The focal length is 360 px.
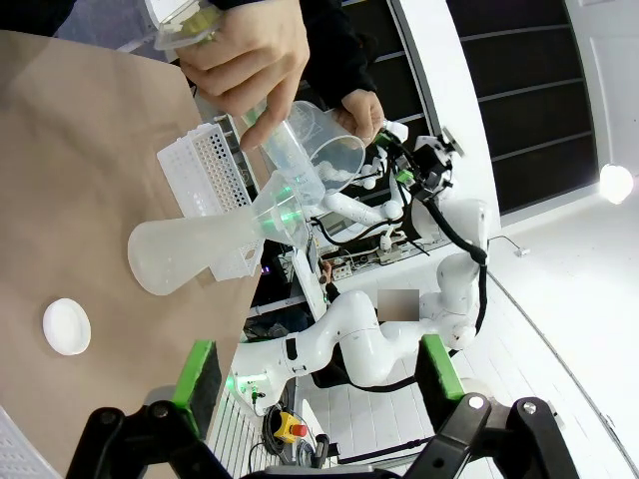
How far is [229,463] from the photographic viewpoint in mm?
686

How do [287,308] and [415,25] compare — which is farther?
[415,25]

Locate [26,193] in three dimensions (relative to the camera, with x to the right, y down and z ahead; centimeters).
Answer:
(-28.4, -5.2, 26.7)

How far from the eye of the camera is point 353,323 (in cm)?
85.3

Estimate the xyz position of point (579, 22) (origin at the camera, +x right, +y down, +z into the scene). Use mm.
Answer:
(3933, -3353, 3570)

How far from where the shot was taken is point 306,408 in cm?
123.7

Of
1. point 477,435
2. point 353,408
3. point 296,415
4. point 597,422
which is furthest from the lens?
point 353,408

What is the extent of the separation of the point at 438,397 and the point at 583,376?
10.512ft

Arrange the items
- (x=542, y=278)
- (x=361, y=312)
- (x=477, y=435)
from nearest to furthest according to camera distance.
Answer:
(x=477, y=435) < (x=361, y=312) < (x=542, y=278)

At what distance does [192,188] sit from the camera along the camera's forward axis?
1.955 ft

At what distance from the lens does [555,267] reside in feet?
11.714

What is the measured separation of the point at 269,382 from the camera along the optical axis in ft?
2.872

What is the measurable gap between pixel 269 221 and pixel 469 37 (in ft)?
15.689

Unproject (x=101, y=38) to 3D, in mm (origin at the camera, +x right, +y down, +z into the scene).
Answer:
(-1413, -1359, 1776)

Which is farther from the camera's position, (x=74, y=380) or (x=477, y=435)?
(x=74, y=380)

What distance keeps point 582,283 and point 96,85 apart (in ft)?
13.940

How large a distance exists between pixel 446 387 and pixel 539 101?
18.062 ft

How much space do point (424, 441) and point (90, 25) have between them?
2966mm

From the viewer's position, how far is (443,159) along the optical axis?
66.1 cm

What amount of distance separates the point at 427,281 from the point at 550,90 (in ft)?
10.974

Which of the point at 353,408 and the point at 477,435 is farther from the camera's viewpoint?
the point at 353,408

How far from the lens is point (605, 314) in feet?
8.673

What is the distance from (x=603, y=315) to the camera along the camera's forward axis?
2.656m
